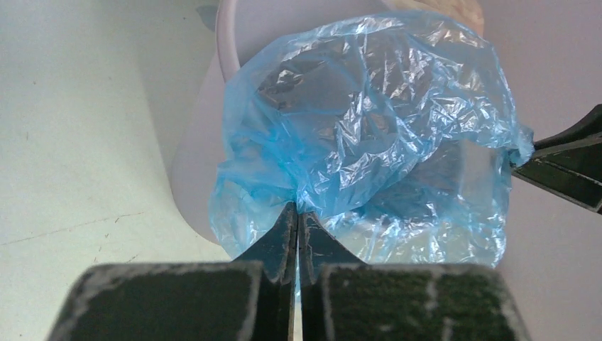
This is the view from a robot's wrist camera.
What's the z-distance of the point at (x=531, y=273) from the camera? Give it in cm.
65.4 centimetres
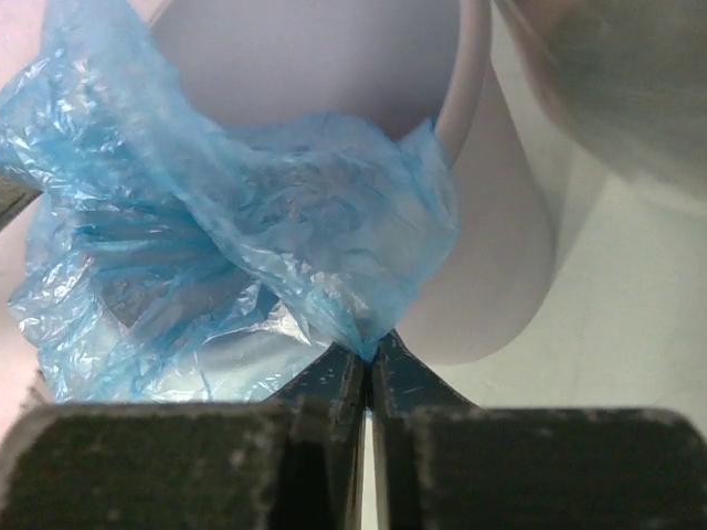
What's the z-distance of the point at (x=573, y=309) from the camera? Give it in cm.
36.5 centimetres
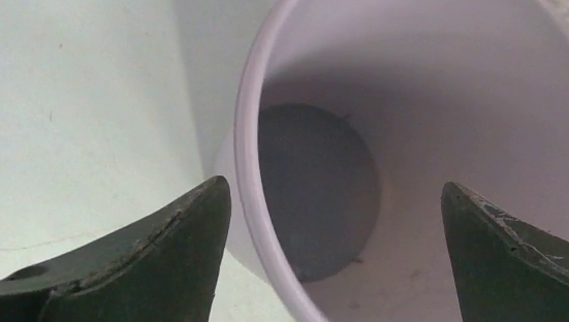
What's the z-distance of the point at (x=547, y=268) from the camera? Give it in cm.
7.2 centimetres
